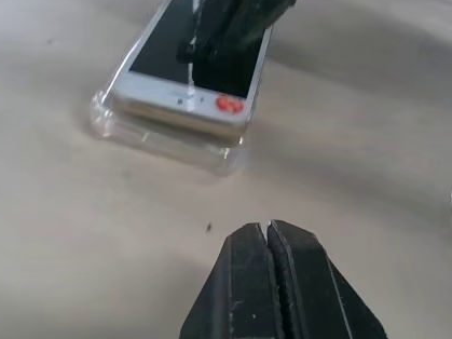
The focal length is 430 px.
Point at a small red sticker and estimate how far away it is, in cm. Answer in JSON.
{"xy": [229, 105], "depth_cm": 16.2}
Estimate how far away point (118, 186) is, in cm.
14.4
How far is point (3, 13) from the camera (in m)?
0.197
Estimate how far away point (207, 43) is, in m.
0.171
